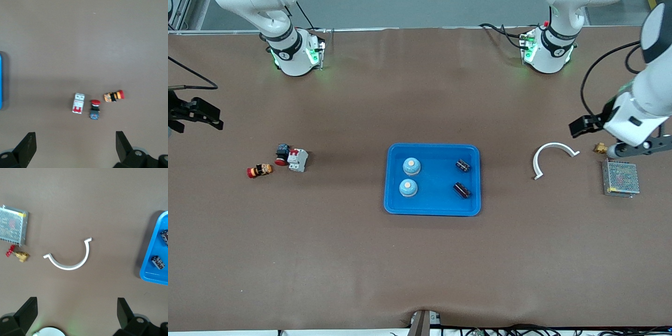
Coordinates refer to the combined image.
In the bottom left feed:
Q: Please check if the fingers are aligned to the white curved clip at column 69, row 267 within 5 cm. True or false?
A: false
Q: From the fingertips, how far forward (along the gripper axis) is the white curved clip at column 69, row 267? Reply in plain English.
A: The axial distance from the jaws to the white curved clip at column 69, row 267 is 37.3 cm.
